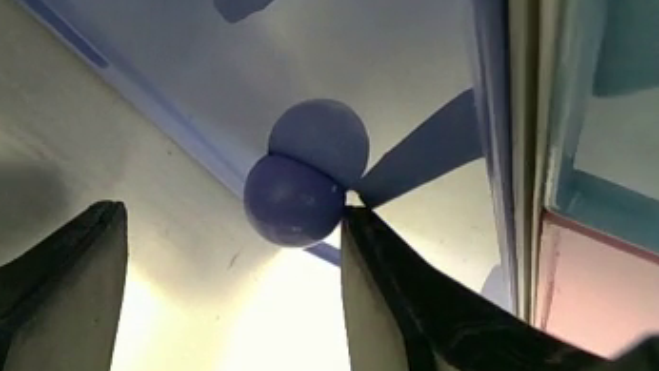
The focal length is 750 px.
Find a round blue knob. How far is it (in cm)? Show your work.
Position in the image: (292, 200)
Opposite edges: (246, 182), (333, 225)
Size in the image = √((333 − 246)² + (225 − 182)²) = 97 px
Actual size ≈ 1.8 cm
Distance from the camera = focal length × actual size / size in the image = 750 × 1.8 / 97 = 13.9 cm
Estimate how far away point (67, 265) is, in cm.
10.9
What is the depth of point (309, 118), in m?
0.120
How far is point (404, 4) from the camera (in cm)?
8.0
